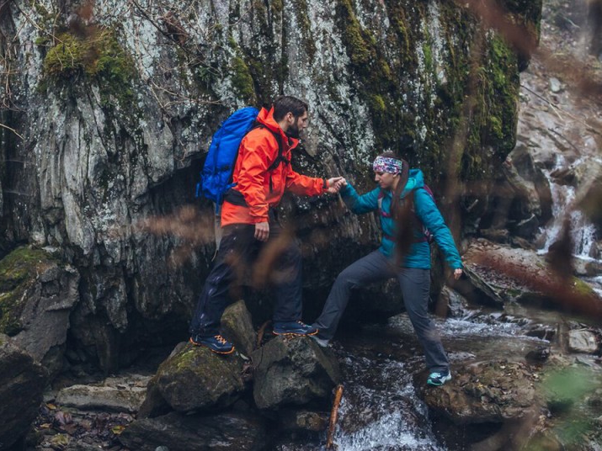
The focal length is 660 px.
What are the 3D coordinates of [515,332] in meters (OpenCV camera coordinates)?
(3.23, 1.62, 9.91)

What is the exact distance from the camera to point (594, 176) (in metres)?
2.05

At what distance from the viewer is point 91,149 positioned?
7924mm

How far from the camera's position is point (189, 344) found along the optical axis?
7.62 m

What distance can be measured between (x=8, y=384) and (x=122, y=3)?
15.1 ft

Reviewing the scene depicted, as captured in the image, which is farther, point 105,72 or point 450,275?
point 450,275

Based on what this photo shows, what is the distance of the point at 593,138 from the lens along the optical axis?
195cm

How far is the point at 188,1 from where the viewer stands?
8.16 m

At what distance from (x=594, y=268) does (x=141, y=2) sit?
986 cm

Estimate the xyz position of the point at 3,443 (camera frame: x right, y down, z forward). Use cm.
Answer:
(-306, 224, 681)

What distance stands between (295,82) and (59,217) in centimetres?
340

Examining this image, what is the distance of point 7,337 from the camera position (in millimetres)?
6971

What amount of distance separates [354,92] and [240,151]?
2197 millimetres

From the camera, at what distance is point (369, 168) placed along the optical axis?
8.77m

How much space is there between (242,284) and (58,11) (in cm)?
412

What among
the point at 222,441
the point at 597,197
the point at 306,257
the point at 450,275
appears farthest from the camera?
the point at 450,275

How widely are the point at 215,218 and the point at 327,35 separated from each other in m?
2.79

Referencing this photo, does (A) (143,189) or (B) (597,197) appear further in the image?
(A) (143,189)

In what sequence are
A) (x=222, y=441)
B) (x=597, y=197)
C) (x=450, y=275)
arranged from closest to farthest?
(x=597, y=197) → (x=222, y=441) → (x=450, y=275)

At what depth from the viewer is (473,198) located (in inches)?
449

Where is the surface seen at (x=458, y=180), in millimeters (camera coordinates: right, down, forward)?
(2205, -631, 9219)

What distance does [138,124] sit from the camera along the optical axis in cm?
795

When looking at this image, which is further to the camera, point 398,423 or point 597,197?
point 398,423
